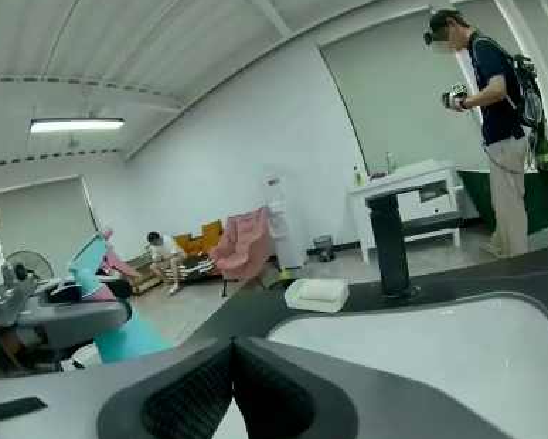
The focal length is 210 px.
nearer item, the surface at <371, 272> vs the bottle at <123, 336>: the bottle at <123, 336>
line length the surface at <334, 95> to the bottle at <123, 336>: 292 centimetres
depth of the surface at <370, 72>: 226 centimetres
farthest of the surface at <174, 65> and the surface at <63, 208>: the surface at <63, 208>
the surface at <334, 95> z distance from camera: 242 centimetres
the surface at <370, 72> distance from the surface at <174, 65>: 237 centimetres
